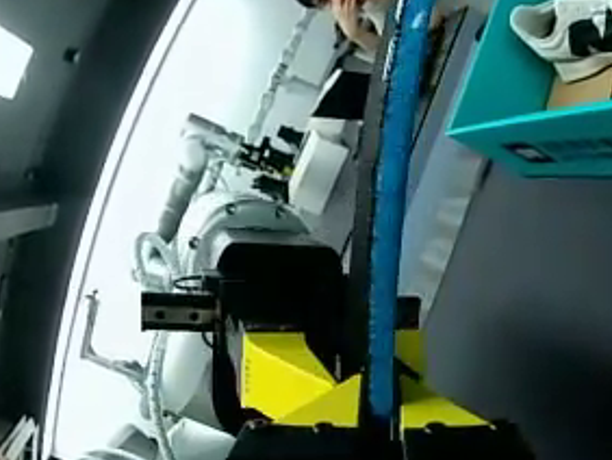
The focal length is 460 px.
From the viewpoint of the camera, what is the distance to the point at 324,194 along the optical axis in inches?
76.38

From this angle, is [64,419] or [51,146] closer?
[51,146]

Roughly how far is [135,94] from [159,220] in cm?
339.3

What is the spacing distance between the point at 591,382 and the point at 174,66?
478.5 cm

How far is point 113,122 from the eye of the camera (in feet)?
14.197

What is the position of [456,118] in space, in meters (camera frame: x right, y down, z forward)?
(0.200, -0.151, 0.574)

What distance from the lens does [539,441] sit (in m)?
0.398

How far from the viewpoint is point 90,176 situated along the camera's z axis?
4.384 m

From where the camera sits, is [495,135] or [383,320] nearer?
[383,320]

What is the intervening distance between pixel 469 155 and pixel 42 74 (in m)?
4.330

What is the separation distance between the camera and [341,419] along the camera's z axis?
3.59 inches

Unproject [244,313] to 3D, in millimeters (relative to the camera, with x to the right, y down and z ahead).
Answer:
(-29, 38, 205)

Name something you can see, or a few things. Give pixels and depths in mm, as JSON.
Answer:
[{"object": "insole", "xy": [391, 176], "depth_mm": 92}]

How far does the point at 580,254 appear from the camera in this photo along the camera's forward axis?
1.450 feet

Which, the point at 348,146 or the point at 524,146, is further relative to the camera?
the point at 348,146

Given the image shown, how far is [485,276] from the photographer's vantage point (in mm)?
619

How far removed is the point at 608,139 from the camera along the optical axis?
33.8cm

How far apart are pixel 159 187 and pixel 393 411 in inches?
187.46
